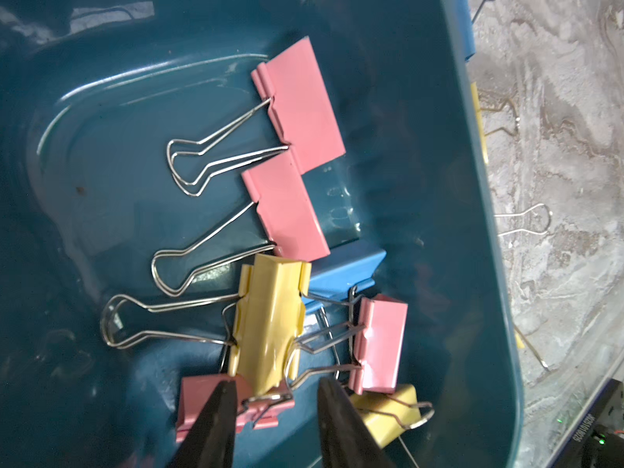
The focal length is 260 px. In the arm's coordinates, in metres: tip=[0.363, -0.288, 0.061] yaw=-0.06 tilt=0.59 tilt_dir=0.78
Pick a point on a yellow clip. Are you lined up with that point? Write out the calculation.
Yellow clip: at (269, 320)
Where the gripper would land: (263, 370)
Gap right in the picture: about 0.002 m
Gap up in the picture: about 0.019 m
Picture right, in the arm's axes = (cos(yaw), sin(yaw)) = (cos(-0.06), sin(-0.06)) = (0.998, -0.060)
Picture up, in the arm's axes = (-sin(yaw), cos(yaw)) = (0.060, 0.998)
Move = gap right * picture right + gap up * picture up = 0.002 * (0.998, -0.060) + 0.019 * (0.060, 0.998) = (0.003, 0.019) m
New position = tip + move = (0.363, -0.288) + (0.003, 0.019) = (0.366, -0.269) m
Distance to move = sqrt(0.003^2 + 0.019^2) = 0.019 m
Lined up (within 0.02 m)? 0.019 < 0.02, so yes
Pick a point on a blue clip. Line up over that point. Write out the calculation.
Blue clip: at (347, 268)
Where the gripper would land: (263, 370)
Gap right in the picture: about 0.050 m
Gap up in the picture: about 0.035 m
Picture right, in the arm's axes = (cos(yaw), sin(yaw)) = (cos(-0.06), sin(-0.06)) = (0.998, -0.060)
Picture up, in the arm's axes = (-sin(yaw), cos(yaw)) = (0.060, 0.998)
Move = gap right * picture right + gap up * picture up = 0.050 * (0.998, -0.060) + 0.035 * (0.060, 0.998) = (0.052, 0.032) m
New position = tip + move = (0.363, -0.288) + (0.052, 0.032) = (0.415, -0.256) m
Distance to move = sqrt(0.052^2 + 0.032^2) = 0.061 m
Already lined up (within 0.02 m)? 0.061 >= 0.02, so no
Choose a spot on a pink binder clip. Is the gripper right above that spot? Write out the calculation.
Pink binder clip: at (196, 387)
Where the gripper would land: (263, 370)
Gap right in the picture: about -0.024 m
Gap up in the picture: about -0.011 m
Picture right, in the arm's axes = (cos(yaw), sin(yaw)) = (cos(-0.06), sin(-0.06)) = (0.998, -0.060)
Picture up, in the arm's axes = (-sin(yaw), cos(yaw)) = (0.060, 0.998)
Move = gap right * picture right + gap up * picture up = -0.024 * (0.998, -0.060) + (-0.011) * (0.060, 0.998) = (-0.025, -0.010) m
New position = tip + move = (0.363, -0.288) + (-0.025, -0.010) = (0.338, -0.298) m
Distance to move = sqrt((-0.025)^2 + (-0.010)^2) = 0.027 m
Lined up (within 0.02 m)? 0.027 >= 0.02, so no
